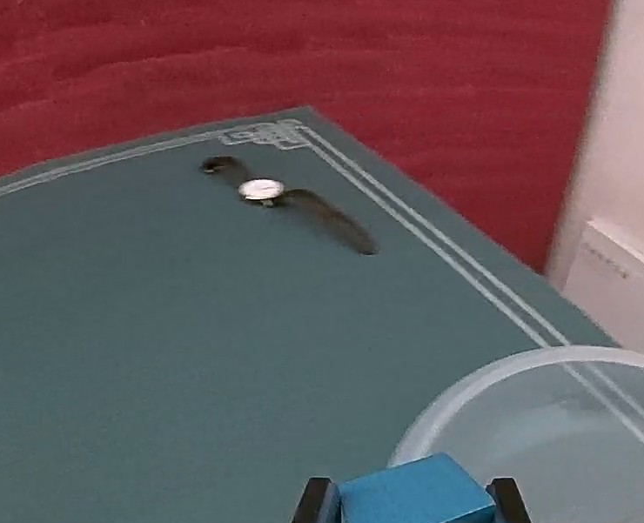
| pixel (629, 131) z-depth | 74 centimeters |
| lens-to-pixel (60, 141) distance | 47 centimeters |
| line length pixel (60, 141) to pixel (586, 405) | 49 centimeters |
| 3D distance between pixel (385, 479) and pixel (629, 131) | 83 centimeters |
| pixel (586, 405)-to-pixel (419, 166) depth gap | 46 centimeters |
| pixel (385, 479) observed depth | 11 centimeters |
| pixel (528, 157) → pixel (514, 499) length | 76 centimeters |
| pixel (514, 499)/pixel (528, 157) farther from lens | pixel (528, 157) |
